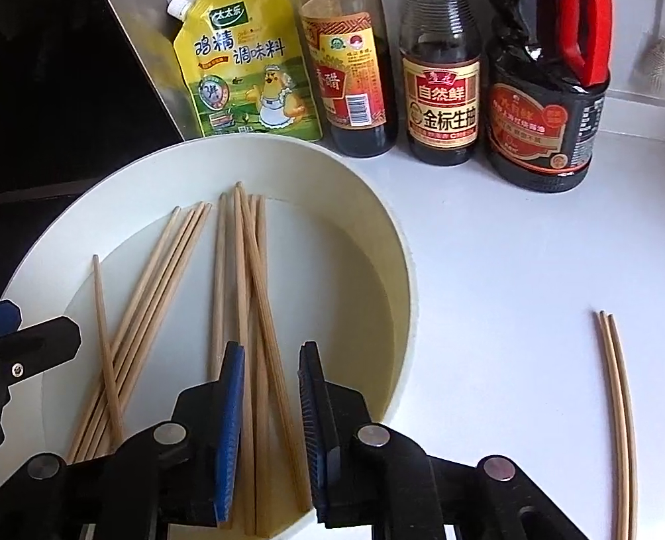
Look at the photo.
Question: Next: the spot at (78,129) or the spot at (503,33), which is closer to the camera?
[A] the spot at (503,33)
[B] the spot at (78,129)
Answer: A

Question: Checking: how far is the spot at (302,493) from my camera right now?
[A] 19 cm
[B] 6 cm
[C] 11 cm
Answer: A

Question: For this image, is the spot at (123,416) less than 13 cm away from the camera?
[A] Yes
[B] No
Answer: B

